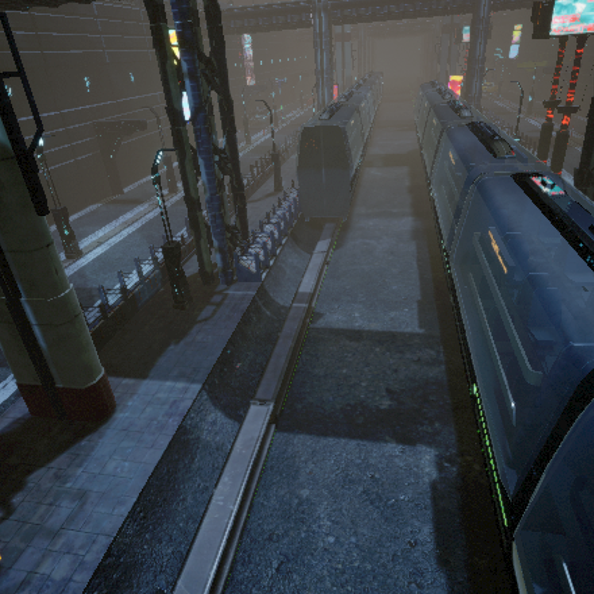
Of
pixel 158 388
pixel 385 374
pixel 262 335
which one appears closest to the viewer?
pixel 158 388

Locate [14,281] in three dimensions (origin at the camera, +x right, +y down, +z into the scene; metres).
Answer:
(-6.14, -0.36, 9.50)

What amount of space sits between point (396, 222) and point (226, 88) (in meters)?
12.9

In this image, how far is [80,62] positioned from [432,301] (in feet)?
86.1

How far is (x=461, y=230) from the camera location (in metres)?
12.3

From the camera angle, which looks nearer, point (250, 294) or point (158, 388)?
point (158, 388)

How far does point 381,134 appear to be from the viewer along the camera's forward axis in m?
50.6

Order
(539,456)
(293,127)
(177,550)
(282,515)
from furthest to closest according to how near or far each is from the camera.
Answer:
1. (293,127)
2. (282,515)
3. (177,550)
4. (539,456)

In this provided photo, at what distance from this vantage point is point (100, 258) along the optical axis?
20.7 m

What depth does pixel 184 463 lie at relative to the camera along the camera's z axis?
10562 mm

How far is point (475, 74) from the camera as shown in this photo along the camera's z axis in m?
36.9

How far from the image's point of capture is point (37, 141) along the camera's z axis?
311 inches

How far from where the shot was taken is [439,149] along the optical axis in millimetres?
20451

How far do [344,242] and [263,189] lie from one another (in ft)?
29.4

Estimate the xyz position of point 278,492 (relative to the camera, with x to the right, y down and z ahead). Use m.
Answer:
(-0.41, 4.55, 10.32)

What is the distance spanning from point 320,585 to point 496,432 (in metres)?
4.51

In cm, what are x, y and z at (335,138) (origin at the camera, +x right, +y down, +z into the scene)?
(190, -778, 2079)

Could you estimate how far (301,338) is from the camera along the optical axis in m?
15.3

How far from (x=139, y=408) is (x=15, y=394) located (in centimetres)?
391

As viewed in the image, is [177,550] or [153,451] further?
[153,451]

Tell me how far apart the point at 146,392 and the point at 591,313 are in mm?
10754

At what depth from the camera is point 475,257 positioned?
12510mm
